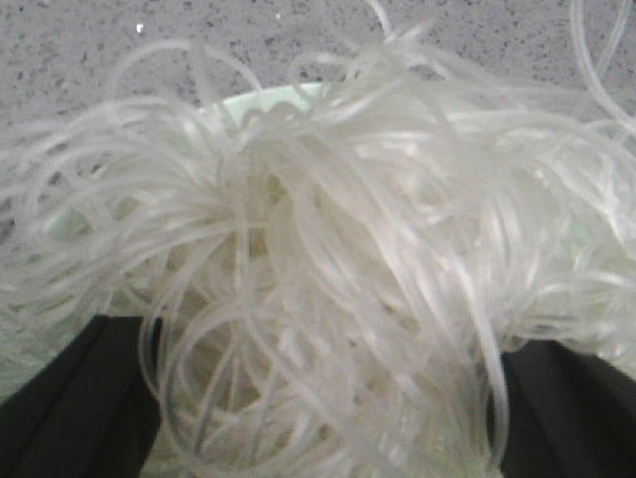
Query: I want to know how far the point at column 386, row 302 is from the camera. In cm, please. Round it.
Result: 10 cm
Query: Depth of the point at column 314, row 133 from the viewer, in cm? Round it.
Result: 11 cm
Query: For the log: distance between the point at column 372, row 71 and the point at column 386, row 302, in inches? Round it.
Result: 2 in
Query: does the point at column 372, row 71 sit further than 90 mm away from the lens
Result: yes
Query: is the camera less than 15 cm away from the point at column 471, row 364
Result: yes
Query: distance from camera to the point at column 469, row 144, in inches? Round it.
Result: 5 in
